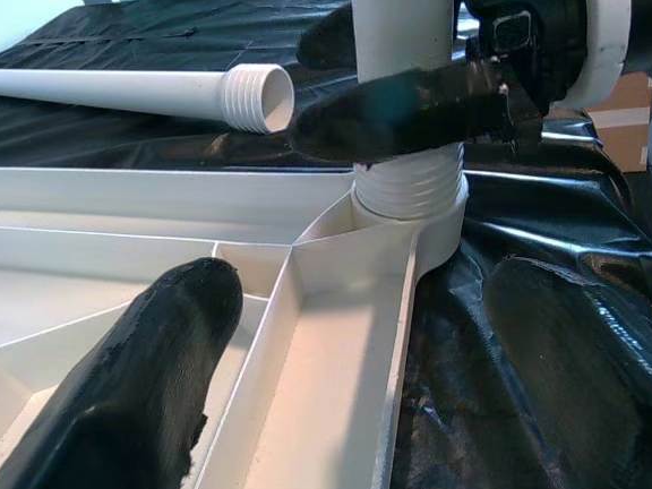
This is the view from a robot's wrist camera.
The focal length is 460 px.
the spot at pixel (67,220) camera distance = 28.8cm.
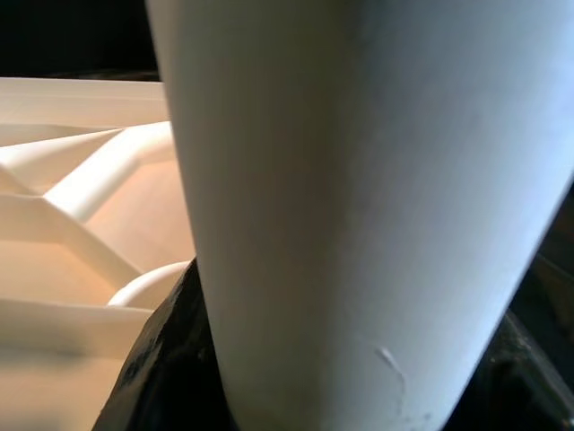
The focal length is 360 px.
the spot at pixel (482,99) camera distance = 4.4cm.
